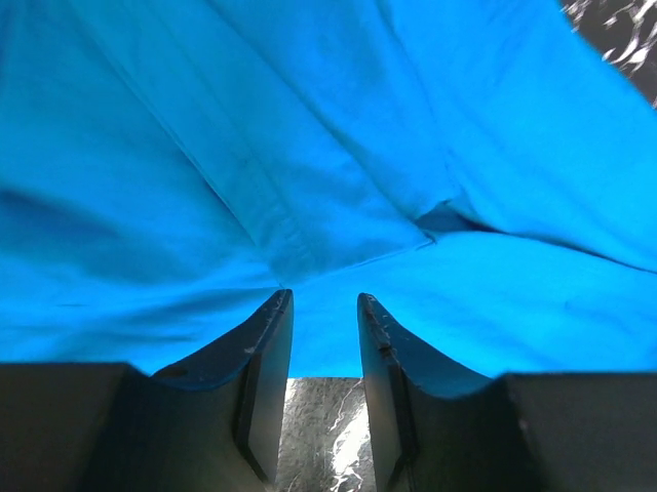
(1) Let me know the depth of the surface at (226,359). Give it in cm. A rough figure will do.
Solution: 8cm.
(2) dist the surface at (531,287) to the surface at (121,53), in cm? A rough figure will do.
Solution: 27cm.
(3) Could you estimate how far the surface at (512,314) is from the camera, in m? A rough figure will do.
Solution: 0.28m.
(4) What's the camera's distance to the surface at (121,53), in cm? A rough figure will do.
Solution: 13cm.
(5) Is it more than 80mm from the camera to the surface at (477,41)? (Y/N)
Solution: Y.
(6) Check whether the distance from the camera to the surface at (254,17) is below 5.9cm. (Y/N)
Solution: N.
